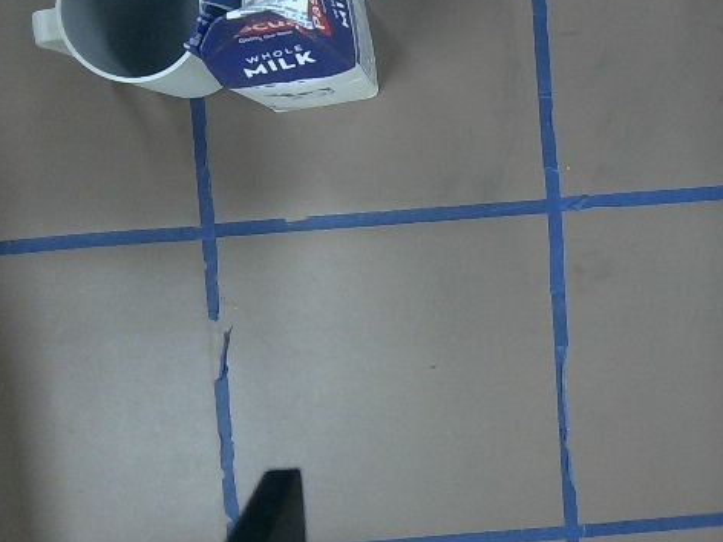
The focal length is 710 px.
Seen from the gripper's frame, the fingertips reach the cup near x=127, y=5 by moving 9.1 in to the left, 6.5 in up and 12.7 in forward.
